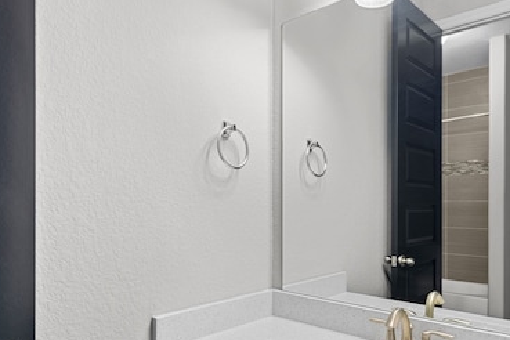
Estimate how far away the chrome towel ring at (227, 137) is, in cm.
140.8
